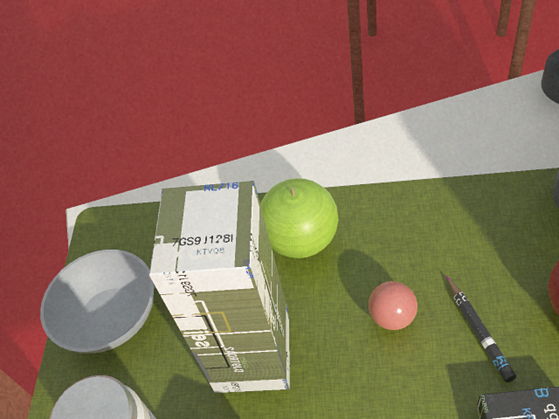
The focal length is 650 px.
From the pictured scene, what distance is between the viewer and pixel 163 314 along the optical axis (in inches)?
24.66

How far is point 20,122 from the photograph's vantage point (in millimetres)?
1973

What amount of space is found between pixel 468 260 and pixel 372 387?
15.7cm

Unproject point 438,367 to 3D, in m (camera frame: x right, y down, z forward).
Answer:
(0.137, 0.136, 0.557)

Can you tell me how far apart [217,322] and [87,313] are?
8.72 inches

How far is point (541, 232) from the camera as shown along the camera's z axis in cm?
62.5

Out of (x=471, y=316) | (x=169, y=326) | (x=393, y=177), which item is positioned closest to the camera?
(x=471, y=316)

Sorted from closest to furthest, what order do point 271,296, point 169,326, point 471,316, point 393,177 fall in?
point 271,296, point 471,316, point 169,326, point 393,177

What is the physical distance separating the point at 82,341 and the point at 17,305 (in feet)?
3.47

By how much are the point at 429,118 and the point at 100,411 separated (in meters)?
0.48

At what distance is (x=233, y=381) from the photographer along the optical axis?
549mm

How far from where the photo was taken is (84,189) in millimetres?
1766

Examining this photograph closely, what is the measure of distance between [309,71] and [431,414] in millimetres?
1519

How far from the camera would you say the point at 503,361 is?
542mm

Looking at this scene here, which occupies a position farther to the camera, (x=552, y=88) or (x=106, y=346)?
(x=552, y=88)

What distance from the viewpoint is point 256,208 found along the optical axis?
452 mm

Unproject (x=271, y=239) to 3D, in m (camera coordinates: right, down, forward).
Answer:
(-0.008, 0.028, 0.609)

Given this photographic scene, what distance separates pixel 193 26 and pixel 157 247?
184.8 centimetres

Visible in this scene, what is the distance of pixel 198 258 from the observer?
41.7cm

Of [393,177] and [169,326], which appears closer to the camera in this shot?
[169,326]

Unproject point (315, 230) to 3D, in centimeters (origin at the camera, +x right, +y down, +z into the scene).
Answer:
(3.3, 1.9, 59.6)

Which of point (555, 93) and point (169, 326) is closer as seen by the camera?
point (169, 326)

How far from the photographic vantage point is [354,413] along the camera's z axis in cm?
54.3
